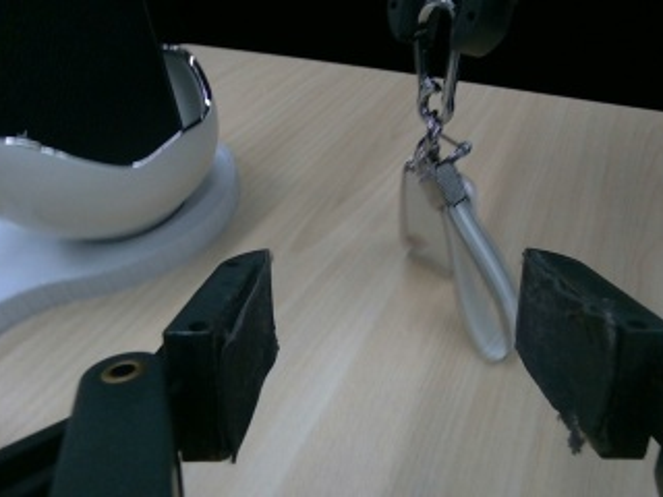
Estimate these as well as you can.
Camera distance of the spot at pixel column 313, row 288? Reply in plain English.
The estimated depth of the spot at pixel column 313, row 288 from the camera is 0.240 m.
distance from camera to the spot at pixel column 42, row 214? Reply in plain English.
The spot at pixel column 42, row 214 sits 0.222 m from the camera.
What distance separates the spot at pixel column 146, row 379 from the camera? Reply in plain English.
The camera sees the spot at pixel column 146, row 379 at a depth of 0.066 m.
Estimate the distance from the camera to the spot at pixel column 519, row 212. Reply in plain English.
The spot at pixel column 519, row 212 has a depth from the camera of 0.274 m.
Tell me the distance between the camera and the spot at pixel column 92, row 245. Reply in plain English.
The spot at pixel column 92, row 245 lies at roughly 0.257 m from the camera.
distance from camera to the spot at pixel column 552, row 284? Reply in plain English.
The distance between the lens and the spot at pixel column 552, row 284 is 0.083 m.
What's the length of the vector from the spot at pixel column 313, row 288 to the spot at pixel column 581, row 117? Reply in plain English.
Measured point to point, the spot at pixel column 313, row 288 and the spot at pixel column 581, row 117 are 0.278 m apart.
